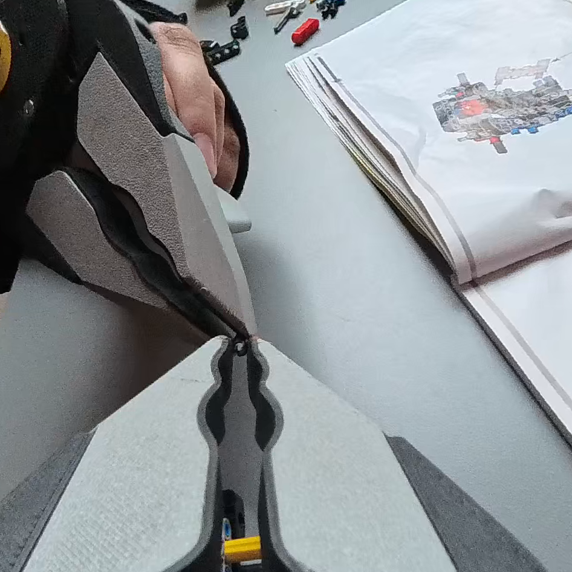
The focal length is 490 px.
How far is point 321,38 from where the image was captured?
42.1cm

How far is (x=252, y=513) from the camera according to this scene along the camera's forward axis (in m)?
0.18

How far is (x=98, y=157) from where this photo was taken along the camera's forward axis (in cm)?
16.9

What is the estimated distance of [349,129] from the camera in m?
0.32

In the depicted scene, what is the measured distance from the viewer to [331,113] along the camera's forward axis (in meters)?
0.34

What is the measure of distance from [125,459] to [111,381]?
0.18 meters

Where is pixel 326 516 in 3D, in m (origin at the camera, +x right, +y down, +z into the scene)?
(0.006, 0.037, 0.073)

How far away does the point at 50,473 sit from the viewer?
7.7 centimetres

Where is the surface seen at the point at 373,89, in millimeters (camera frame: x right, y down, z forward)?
(50, -112, 335)

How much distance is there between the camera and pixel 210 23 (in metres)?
0.53

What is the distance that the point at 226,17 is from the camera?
51.9cm

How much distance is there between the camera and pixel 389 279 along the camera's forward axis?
0.773ft

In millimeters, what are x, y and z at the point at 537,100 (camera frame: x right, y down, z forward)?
(120, -84, 276)
